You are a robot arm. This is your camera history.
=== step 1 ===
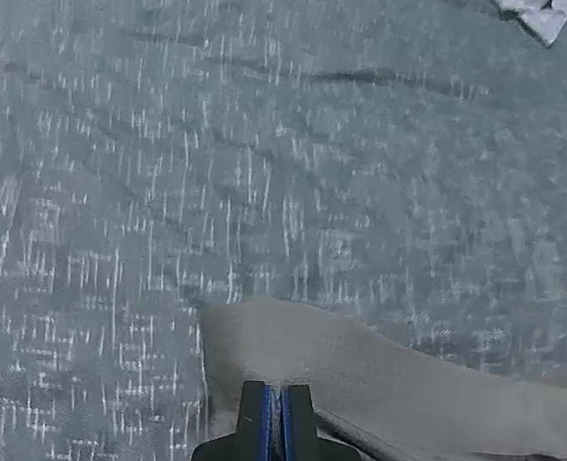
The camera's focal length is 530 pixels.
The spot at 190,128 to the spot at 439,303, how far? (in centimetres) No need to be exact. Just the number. 16
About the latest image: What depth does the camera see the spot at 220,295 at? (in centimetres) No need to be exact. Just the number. 23
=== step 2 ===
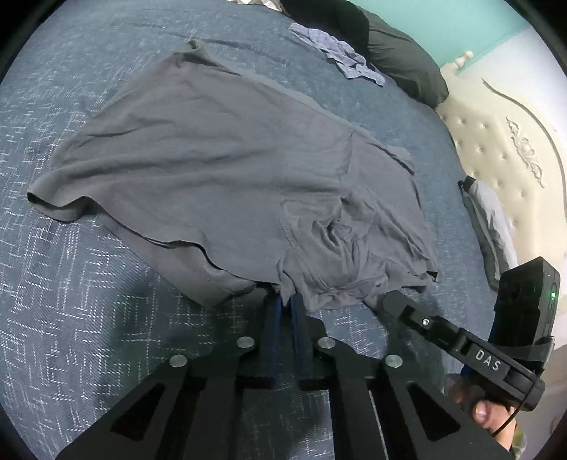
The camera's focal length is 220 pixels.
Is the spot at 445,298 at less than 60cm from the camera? Yes.
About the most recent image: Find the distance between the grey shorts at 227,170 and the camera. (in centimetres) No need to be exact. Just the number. 13
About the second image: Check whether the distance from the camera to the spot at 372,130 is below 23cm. No.
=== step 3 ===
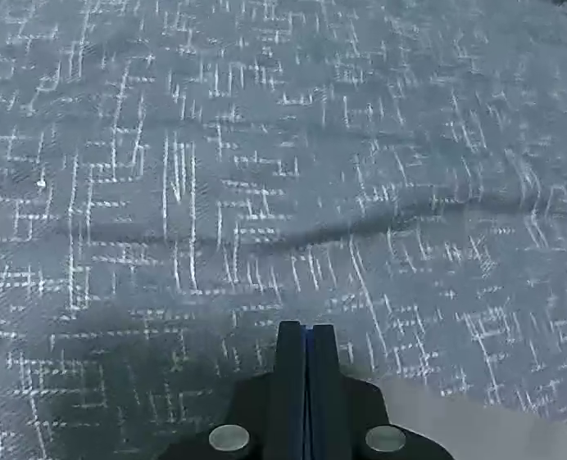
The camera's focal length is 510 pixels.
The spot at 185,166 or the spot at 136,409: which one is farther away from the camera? spot at 185,166
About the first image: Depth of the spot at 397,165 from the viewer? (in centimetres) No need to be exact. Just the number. 30
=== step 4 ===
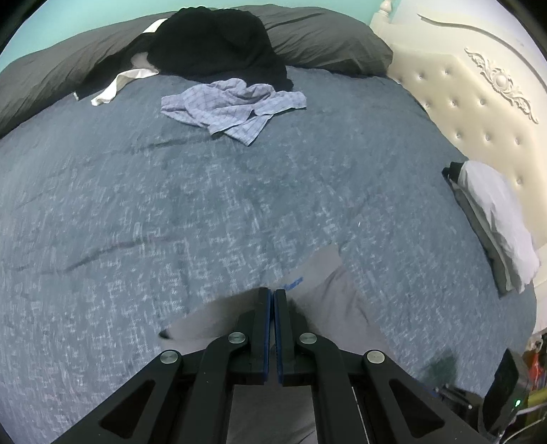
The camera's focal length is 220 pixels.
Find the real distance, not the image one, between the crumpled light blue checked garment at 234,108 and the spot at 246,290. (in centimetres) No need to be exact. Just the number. 33
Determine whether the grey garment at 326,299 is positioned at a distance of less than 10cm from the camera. No.
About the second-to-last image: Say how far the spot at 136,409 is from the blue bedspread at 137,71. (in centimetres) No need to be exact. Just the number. 12
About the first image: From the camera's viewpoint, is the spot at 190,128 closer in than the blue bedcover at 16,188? No.
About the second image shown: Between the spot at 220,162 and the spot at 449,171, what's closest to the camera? spot at 220,162
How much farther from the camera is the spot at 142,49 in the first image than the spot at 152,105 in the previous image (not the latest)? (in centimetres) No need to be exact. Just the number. 14
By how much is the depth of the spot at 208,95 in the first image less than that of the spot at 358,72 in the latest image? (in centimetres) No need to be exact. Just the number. 40
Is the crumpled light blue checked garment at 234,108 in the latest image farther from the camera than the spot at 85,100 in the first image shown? Yes.
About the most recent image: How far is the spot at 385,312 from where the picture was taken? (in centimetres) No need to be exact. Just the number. 25
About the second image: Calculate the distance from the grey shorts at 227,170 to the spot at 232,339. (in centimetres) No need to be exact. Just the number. 10
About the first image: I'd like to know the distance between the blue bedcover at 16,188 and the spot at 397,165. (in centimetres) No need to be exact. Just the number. 21
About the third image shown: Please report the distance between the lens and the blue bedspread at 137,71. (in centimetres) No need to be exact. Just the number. 17
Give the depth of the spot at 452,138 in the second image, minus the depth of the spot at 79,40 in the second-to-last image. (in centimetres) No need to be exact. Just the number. 63
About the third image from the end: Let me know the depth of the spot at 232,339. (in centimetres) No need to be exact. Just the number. 10
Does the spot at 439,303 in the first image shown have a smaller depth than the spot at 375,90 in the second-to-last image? No.
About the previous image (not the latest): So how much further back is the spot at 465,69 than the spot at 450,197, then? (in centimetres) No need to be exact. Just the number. 4
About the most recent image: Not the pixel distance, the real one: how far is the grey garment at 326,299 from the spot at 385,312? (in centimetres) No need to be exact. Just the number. 9
